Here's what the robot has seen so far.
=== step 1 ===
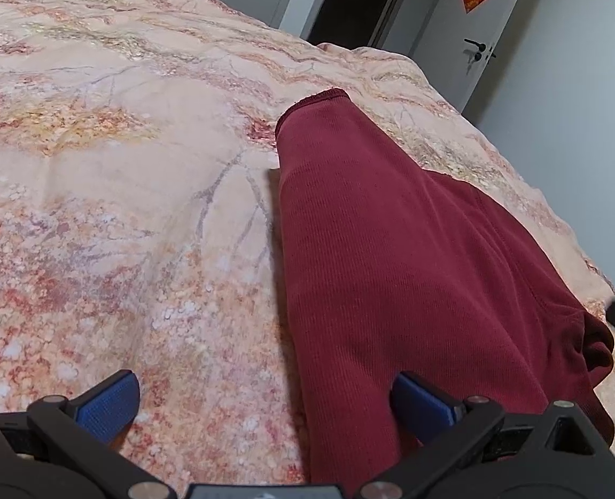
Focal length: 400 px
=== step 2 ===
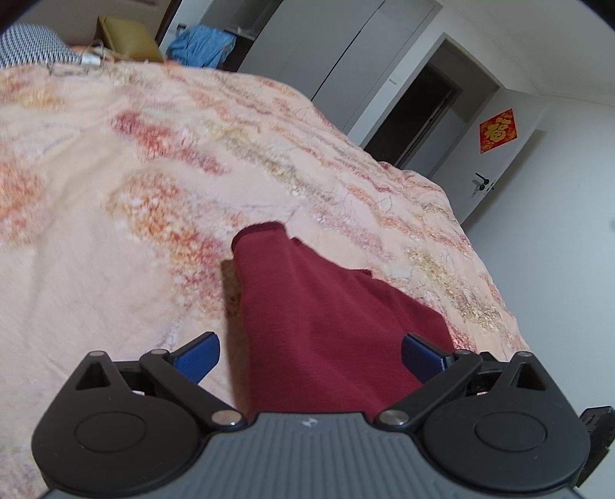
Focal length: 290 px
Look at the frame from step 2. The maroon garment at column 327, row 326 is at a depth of 0.219 metres.
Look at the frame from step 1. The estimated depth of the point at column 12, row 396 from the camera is 0.102 metres.
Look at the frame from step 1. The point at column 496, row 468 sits 0.062 metres from the camera.
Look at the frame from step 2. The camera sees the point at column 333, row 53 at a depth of 2.098 metres.
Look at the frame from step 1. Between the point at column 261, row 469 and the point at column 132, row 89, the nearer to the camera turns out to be the point at column 261, row 469.
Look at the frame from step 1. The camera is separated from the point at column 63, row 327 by 0.134 metres.
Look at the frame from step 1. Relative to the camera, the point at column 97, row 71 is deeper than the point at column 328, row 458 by 0.256 metres.
